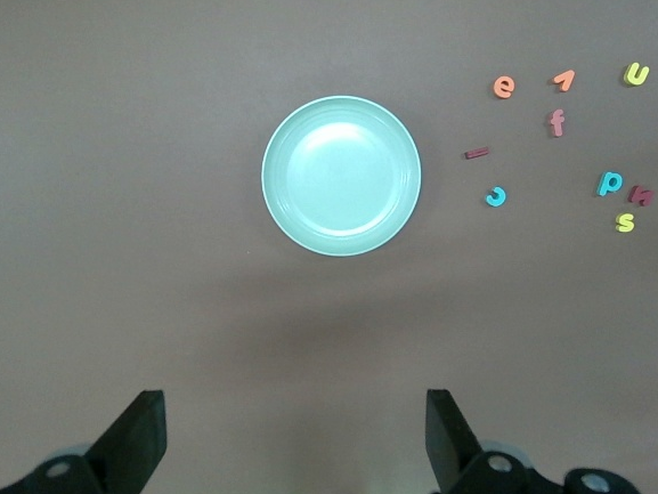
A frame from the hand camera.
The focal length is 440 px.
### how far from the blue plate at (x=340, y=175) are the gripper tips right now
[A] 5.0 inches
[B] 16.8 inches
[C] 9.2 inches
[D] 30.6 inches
B

